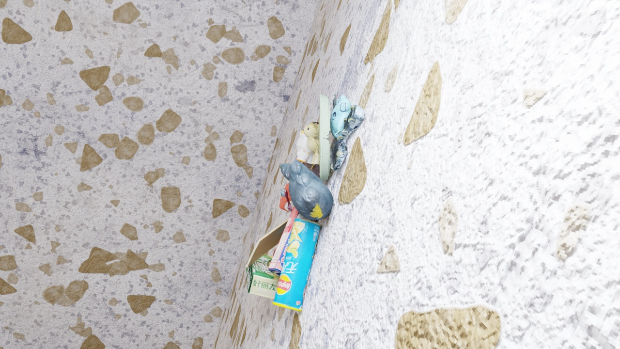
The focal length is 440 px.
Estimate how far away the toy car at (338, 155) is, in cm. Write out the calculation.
Edges: (339, 138), (338, 169)
Physical span across the view ≈ 7.5 cm
Apparent span = √((339 − 338)² + (169 − 138)²) = 31 px
Distance from the camera = focal length × physical span ÷ apparent span = 440 × 7.5 ÷ 31 = 106.5 cm
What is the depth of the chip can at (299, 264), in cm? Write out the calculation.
Edges: (308, 220), (287, 308)
Physical span across the view ≈ 21.8 cm
Apparent span = √((308 − 287)² + (308 − 220)²) = 90 px
Distance from the camera = focal length × physical span ÷ apparent span = 440 × 21.8 ÷ 90 = 106.6 cm
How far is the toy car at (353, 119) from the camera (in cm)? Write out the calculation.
Edges: (360, 106), (345, 136)
Physical span across the view ≈ 7.9 cm
Apparent span = √((360 − 345)² + (136 − 106)²) = 34 px
Distance from the camera = focal length × physical span ÷ apparent span = 440 × 7.9 ÷ 34 = 102.2 cm
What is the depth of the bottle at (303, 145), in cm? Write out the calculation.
Edges: (303, 131), (303, 162)
Physical span across the view ≈ 10.7 cm
Apparent span = 162 − 131 = 31 px
Distance from the camera = focal length × physical span ÷ apparent span = 440 × 10.7 ÷ 31 = 151.9 cm
